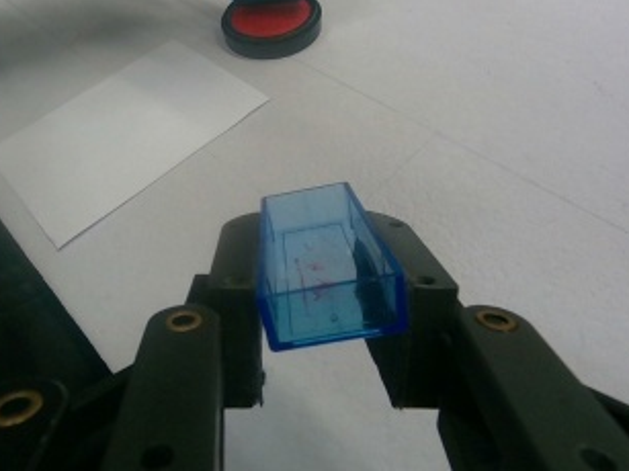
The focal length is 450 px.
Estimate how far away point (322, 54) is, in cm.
29.2
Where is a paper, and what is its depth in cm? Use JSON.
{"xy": [95, 150], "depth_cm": 26.6}
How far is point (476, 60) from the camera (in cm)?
27.1
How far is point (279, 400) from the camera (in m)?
0.174
